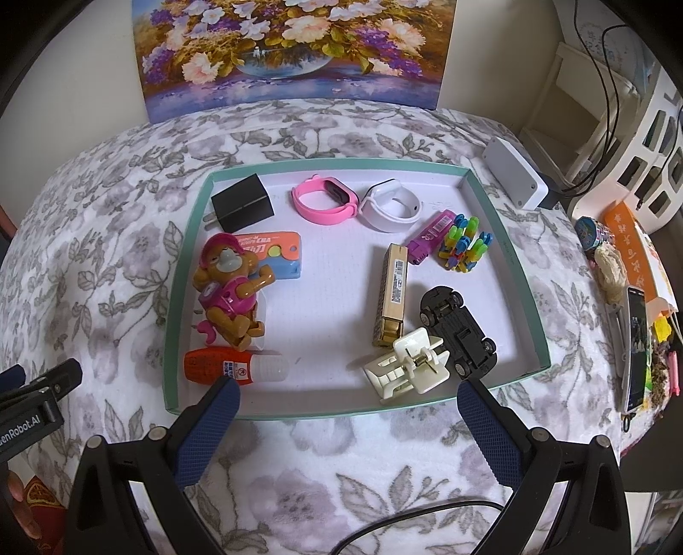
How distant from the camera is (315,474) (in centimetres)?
15.4

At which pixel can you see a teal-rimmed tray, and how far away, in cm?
(519,275), 20.4 cm

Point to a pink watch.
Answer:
(324,199)

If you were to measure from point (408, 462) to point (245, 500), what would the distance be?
123 mm

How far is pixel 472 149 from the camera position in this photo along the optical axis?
0.33 m

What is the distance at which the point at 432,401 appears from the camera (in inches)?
6.04

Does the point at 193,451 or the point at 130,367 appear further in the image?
the point at 130,367

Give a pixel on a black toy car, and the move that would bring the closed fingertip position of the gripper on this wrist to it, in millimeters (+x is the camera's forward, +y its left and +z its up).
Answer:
(459, 331), offset (49, -81, 15)

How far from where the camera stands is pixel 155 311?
0.20 meters

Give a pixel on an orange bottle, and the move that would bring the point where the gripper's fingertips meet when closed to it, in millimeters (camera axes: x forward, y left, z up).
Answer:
(232,366), offset (32, 77, -7)

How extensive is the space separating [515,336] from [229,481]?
0.27m

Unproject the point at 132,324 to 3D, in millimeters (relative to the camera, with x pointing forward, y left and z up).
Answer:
(187, 202, -22)

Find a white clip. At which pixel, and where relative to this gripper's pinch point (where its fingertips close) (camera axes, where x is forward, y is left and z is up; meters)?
[409, 366], offset (0.016, -0.035, -0.001)

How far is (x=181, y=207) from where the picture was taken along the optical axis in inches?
9.69

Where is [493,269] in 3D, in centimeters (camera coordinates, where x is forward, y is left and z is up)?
(23.2, -14.7, 3.2)

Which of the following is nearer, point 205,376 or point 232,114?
point 205,376

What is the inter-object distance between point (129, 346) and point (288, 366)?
0.524 ft

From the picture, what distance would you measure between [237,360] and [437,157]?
34.3 centimetres

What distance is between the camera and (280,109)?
34.8 cm

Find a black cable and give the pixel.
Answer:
(405,516)

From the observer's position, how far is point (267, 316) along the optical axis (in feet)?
0.65

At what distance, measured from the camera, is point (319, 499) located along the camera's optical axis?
0.15m

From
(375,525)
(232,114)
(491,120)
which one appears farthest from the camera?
(491,120)
